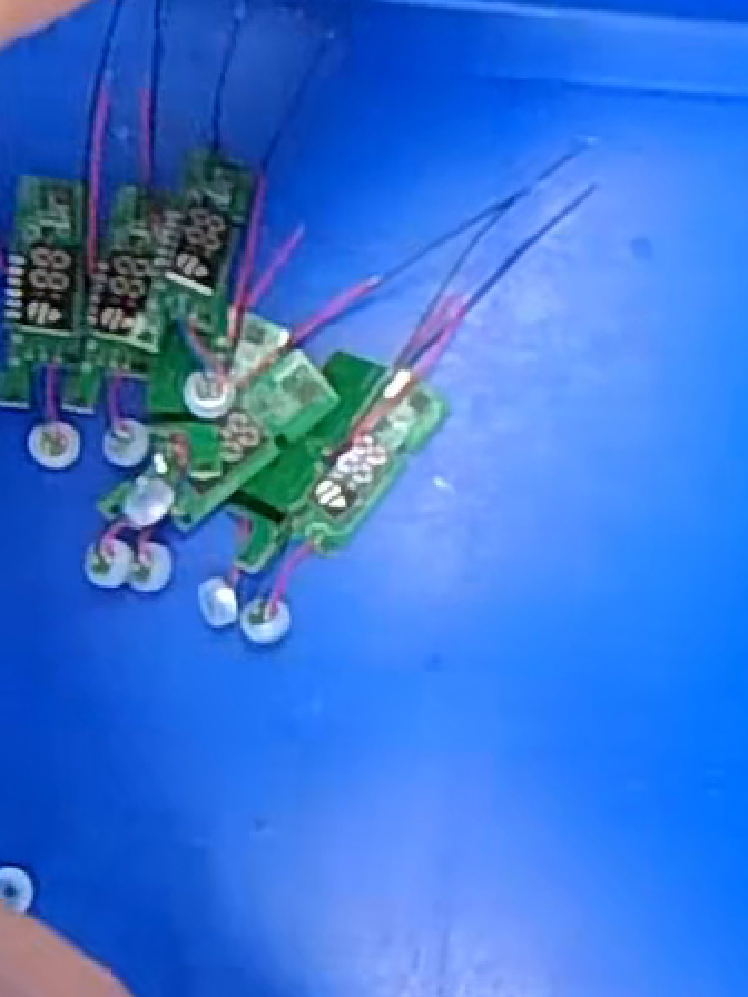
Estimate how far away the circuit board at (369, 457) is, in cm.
24.0
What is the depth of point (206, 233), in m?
0.240
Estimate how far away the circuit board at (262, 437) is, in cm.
23.9
